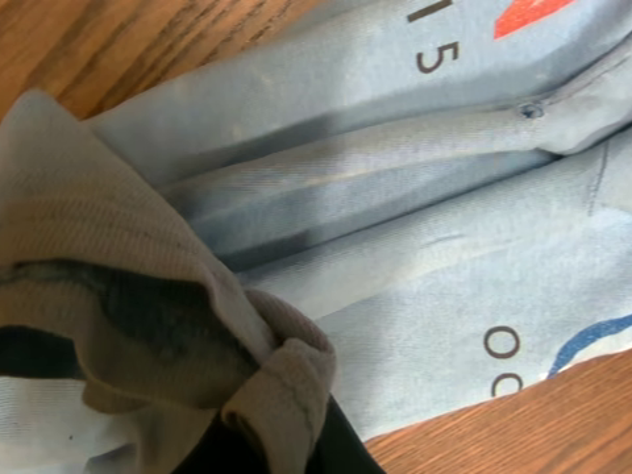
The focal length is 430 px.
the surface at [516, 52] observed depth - 5.5 in.
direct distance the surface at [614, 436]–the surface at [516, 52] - 7.6 in.
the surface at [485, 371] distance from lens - 7.0 in.
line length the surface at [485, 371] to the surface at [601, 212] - 2.9 in.
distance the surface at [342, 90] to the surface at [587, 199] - 3.7 in.
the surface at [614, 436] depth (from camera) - 8.6 in.
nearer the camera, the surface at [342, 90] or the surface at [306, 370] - The surface at [306, 370].
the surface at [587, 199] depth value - 6.0 in.
